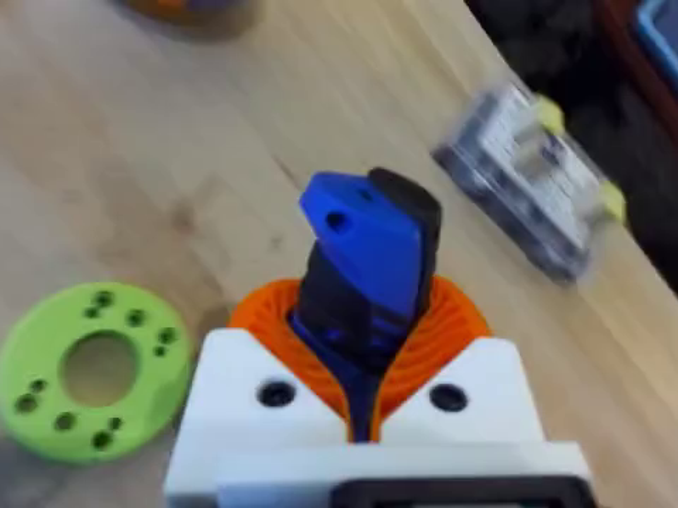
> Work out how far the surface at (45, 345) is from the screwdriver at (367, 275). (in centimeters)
It comes to 17.7 centimeters.
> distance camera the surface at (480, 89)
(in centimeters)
It's about 51.6 centimeters away.
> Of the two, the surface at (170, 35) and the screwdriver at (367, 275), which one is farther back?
The surface at (170, 35), by depth.
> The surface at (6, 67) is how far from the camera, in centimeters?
It's 28.9 centimeters away.
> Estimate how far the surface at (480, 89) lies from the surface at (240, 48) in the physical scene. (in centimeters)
25.6 centimeters or so.
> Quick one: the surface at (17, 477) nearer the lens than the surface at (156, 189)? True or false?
true
